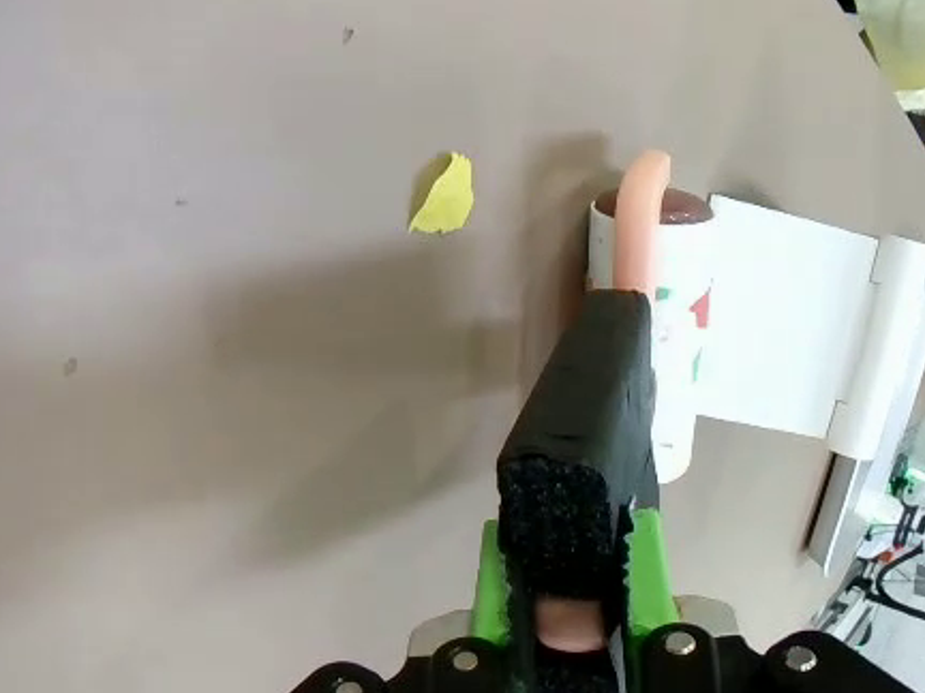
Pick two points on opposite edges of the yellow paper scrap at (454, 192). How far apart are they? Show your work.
Physical size ≈ 2.1 cm
Opposite edges: (431, 232), (470, 168)
Size in the image = sqrt((470 - 431)^2 + (232 - 168)^2) = 75 px
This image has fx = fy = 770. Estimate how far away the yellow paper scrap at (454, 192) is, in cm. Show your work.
Depth = focal length * physical size / size in the image = 770 * 2.1 / 75 = 21.6 cm
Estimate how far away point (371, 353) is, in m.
0.203
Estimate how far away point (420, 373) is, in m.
0.222
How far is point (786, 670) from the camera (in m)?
0.100
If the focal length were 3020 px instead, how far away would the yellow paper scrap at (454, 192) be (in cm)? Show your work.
Depth = focal length * physical size / size in the image = 3020 * 2.1 / 75 = 84.6 cm
